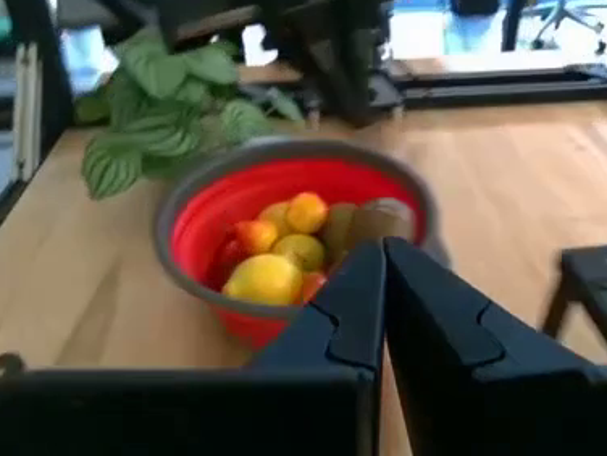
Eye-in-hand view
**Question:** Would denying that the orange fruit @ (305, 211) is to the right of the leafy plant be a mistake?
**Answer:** yes

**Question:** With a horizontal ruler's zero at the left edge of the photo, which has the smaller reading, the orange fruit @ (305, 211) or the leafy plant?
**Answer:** the leafy plant

